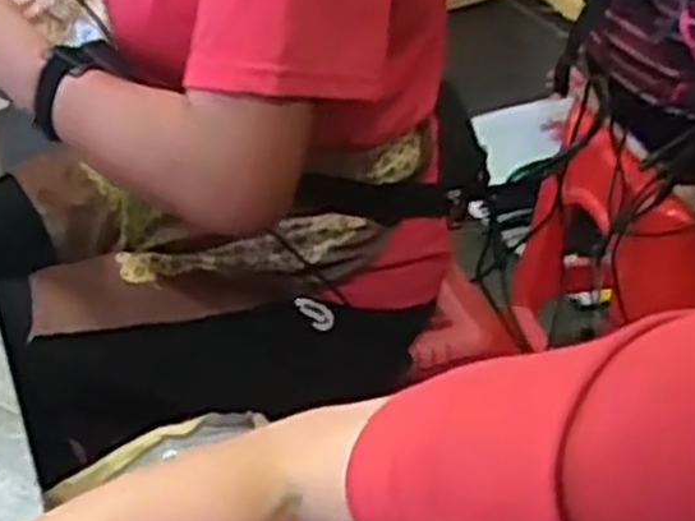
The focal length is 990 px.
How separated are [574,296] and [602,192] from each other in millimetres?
347

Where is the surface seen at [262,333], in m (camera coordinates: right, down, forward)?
(-0.074, 0.063, 0.853)

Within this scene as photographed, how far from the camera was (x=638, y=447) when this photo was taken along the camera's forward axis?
248 mm

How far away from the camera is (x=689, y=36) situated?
3.407ft

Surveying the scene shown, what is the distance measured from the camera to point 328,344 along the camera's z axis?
2.865 feet

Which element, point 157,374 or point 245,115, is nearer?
point 245,115

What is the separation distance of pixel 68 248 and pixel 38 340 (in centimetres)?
17.1

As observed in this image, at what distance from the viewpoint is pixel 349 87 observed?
0.662 metres

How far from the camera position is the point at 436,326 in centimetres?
101.0

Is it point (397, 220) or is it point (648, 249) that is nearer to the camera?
point (397, 220)

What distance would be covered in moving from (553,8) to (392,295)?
6.530ft

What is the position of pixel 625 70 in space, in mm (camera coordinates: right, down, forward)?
(298, -206, 1113)

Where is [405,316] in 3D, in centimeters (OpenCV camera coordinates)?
(5.1, 5.0, 90.5)

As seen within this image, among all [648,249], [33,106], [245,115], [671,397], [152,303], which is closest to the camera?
[671,397]

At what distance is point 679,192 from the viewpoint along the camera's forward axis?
3.568 feet

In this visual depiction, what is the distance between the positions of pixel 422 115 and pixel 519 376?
57.2cm

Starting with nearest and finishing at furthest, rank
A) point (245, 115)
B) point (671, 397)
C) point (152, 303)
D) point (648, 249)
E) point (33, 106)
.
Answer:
1. point (671, 397)
2. point (245, 115)
3. point (33, 106)
4. point (152, 303)
5. point (648, 249)

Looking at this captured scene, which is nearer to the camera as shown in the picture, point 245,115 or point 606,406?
point 606,406

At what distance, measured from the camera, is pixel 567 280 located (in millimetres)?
1623

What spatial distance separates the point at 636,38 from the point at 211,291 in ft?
1.844

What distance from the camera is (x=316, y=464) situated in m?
0.315

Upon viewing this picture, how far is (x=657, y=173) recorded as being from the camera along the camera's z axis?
3.501ft
